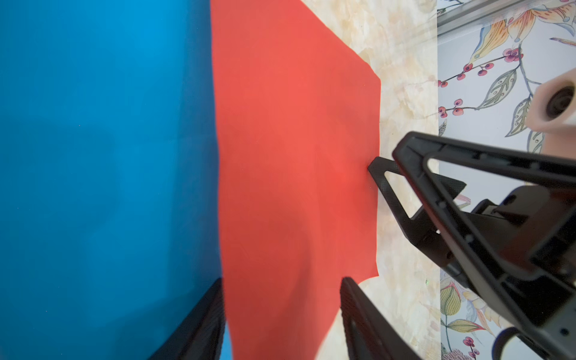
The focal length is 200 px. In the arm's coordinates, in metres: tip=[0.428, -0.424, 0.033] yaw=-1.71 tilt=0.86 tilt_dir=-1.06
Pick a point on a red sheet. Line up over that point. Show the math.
Red sheet: pixel (297, 90)
Where the gripper would land: (260, 274)
Gap right in the image ≈ 0.028 m
Gap up in the image ≈ 0.101 m
Image right, in the arm's axes = (cos(yaw), sin(yaw)) = (cos(-1.71), sin(-1.71)) = (-0.139, -0.990)
Image up, in the arm's axes = (-sin(yaw), cos(yaw)) = (0.990, -0.139)
Move = gap right * image right + gap up * image up = 0.028 * (-0.139, -0.990) + 0.101 * (0.990, -0.139) = (0.096, -0.042) m
Goal = tip + move = (0.428, -0.424) + (0.096, -0.042) = (0.524, -0.466) m
Distance to move = sqrt(0.096^2 + (-0.042)^2) = 0.105 m
Already lined up (within 0.02 m)? 0.105 >= 0.02, so no
